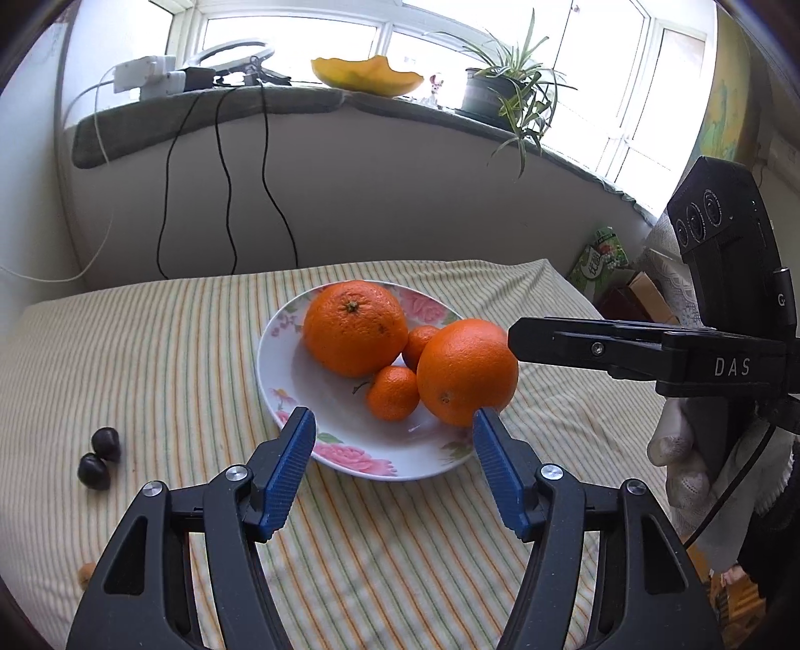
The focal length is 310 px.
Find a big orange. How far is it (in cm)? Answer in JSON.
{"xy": [354, 326], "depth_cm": 19.7}
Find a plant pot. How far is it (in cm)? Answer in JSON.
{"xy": [481, 104], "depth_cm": 44.8}
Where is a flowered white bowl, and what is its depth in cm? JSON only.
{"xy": [356, 443], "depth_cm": 18.4}
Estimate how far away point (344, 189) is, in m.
0.437
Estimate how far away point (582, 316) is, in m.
0.382
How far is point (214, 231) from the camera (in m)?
0.382
